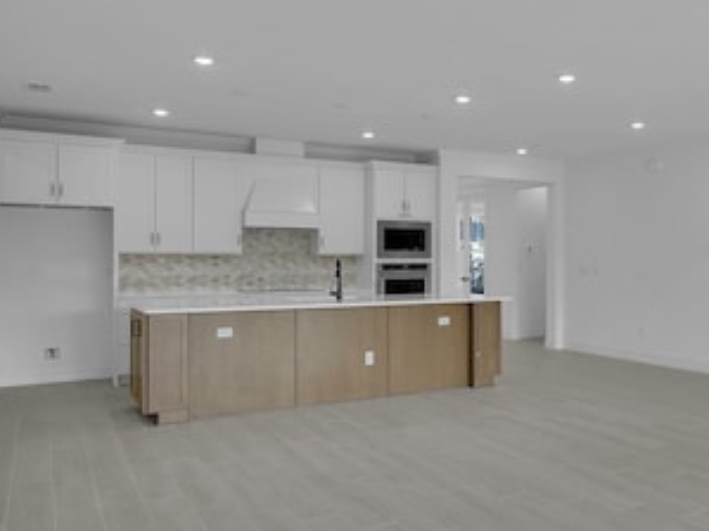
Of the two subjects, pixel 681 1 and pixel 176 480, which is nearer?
pixel 681 1

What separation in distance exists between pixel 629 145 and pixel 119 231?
232 inches

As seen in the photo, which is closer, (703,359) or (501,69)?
(501,69)

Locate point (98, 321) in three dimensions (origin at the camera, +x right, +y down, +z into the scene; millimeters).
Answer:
(-2602, 594, 7970)

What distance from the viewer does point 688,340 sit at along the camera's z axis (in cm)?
738

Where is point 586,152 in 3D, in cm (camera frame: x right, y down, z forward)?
(318, -154, 870)

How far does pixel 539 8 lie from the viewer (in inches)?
143

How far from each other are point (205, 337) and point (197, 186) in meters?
2.59

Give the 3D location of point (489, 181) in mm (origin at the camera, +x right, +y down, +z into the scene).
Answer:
(2134, -1304, 10185)

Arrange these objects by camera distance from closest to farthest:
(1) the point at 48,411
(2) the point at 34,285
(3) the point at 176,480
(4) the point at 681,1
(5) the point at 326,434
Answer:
1. (4) the point at 681,1
2. (3) the point at 176,480
3. (5) the point at 326,434
4. (1) the point at 48,411
5. (2) the point at 34,285

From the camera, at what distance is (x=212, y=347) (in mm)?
5827

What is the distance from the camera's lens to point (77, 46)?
498cm

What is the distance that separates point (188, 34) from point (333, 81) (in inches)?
51.6

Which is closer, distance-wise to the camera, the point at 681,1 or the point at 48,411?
the point at 681,1

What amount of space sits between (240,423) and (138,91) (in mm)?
2938

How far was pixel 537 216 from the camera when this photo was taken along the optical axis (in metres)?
10.5

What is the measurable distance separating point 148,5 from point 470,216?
11105mm

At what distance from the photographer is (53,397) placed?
7.00 metres

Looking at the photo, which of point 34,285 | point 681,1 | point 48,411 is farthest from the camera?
point 34,285

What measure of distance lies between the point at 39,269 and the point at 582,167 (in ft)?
21.9

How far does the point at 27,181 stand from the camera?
283 inches

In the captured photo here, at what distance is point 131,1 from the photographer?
4.02 metres

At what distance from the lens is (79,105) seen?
694cm
